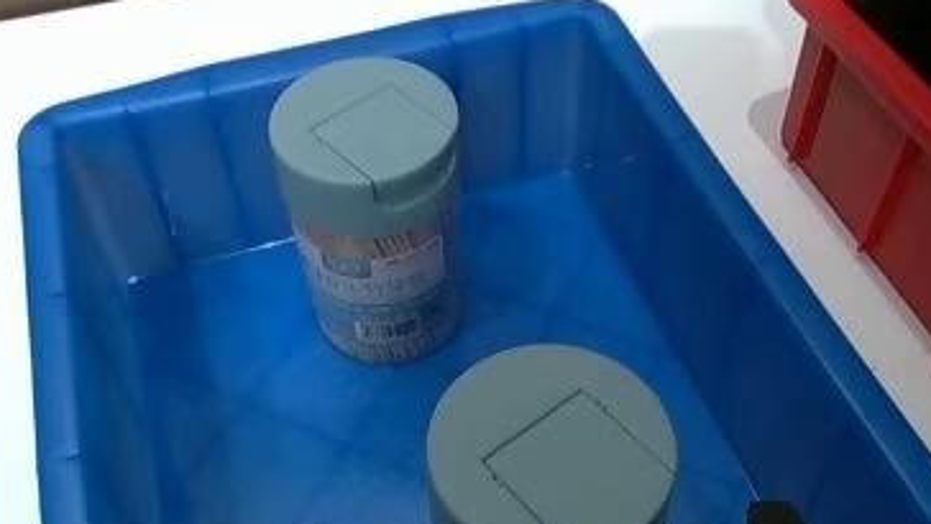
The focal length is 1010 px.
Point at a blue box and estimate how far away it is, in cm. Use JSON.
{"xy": [203, 425], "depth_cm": 28.2}
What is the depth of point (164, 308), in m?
0.31
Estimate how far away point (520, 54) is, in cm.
31.0
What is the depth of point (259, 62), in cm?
28.6
